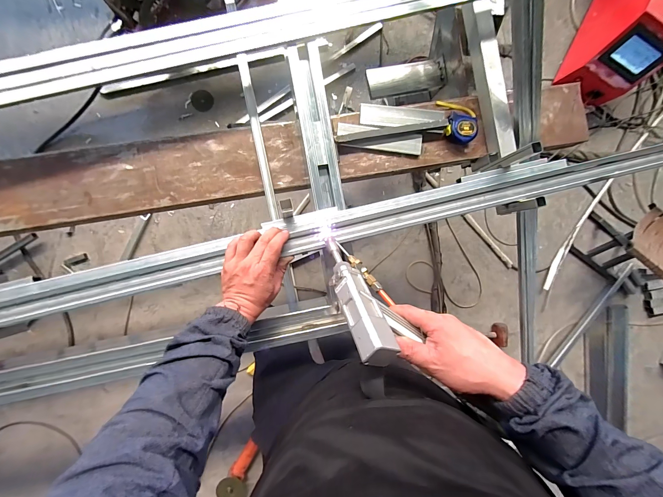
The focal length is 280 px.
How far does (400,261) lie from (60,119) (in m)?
1.560

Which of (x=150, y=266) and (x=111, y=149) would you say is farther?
(x=111, y=149)

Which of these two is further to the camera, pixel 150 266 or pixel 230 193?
pixel 230 193

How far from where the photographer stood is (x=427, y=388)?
0.452 metres

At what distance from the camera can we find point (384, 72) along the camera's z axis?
81.2 cm

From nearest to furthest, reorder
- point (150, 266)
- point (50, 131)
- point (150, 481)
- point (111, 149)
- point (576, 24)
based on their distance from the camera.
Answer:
point (150, 481) < point (150, 266) < point (111, 149) < point (50, 131) < point (576, 24)

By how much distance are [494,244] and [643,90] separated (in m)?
1.127

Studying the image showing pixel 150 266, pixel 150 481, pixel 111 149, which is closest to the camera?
pixel 150 481

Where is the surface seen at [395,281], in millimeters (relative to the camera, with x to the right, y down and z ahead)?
(295, 151, 1322)

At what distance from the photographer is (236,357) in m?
0.416

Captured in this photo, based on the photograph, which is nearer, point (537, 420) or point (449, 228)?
point (537, 420)

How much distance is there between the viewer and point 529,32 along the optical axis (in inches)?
21.87

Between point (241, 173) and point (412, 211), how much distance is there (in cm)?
37.8

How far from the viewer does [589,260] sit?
1.393 m

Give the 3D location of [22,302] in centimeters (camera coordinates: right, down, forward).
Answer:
(-49.9, 8.7, 46.0)

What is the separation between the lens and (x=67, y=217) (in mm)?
586

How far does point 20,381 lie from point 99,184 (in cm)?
39.1

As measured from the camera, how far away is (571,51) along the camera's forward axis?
1.369 m

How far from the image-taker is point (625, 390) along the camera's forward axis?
146.3cm

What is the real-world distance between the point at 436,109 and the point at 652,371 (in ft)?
6.293

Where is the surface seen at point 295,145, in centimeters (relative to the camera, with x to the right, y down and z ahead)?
(-8.0, -23.2, 63.8)

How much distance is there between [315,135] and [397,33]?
116.6 cm

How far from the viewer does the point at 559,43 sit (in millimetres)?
1415
